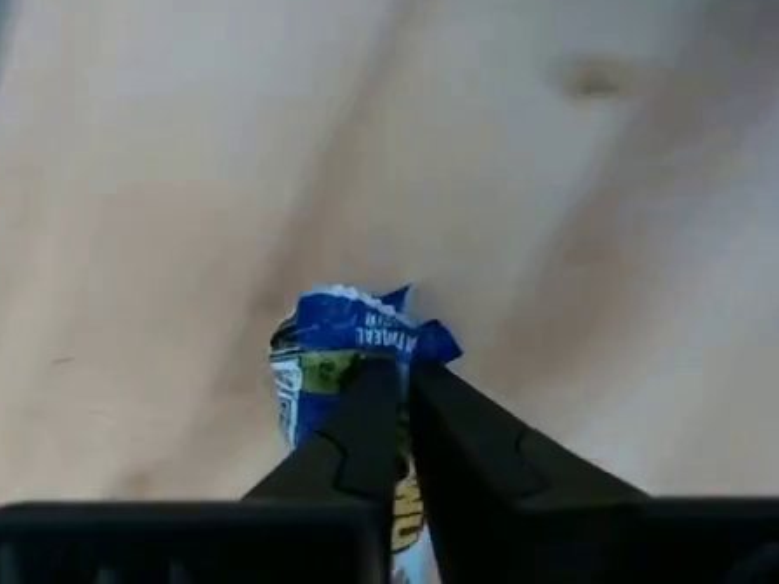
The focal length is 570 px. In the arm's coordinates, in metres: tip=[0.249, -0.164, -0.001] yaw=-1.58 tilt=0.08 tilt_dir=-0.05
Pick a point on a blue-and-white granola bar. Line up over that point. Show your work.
Blue-and-white granola bar: pixel (337, 344)
Going straight down, the gripper lands at: (394, 362)
Error right in the picture ≈ -0.012 m
Error up in the picture ≈ 0.008 m
Picture right, in the arm's axes = (cos(yaw), sin(yaw)) = (cos(-1.58), sin(-1.58)) = (-0.009, -1.000)
Picture up, in the arm's axes = (-sin(yaw), cos(yaw)) = (1.000, -0.009)
Move = error right × picture right + error up × picture up = -0.012 × (-0.009, -1.000) + 0.008 × (1.000, -0.009) = (0.008, 0.012) m
New position = tip + move = (0.249, -0.164) + (0.008, 0.012) = (0.257, -0.152) m
Length of the move = √(0.008² + 0.012²) = 0.014 m
Already lined up (within 0.02 m)? 0.014 < 0.02, so yes
